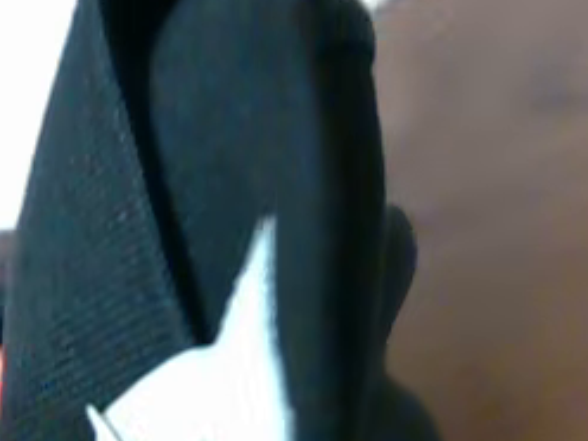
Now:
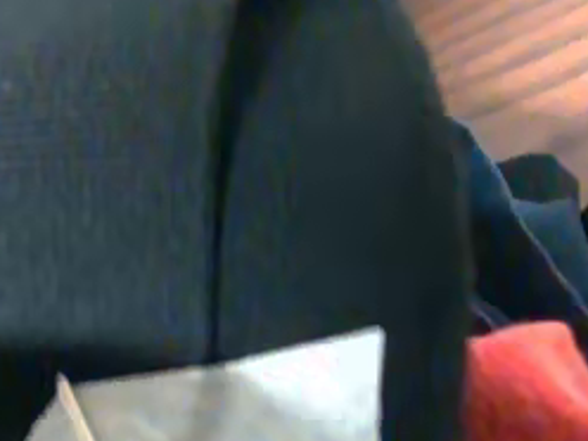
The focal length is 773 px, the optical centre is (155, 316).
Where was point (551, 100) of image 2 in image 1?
hidden
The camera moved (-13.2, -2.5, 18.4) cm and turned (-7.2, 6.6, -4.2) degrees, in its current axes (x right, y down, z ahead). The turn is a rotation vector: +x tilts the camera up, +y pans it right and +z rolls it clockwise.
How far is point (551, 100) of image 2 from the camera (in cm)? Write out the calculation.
In image 1: hidden, so can't triangulate
Estimated depth ≈ 21.2 cm
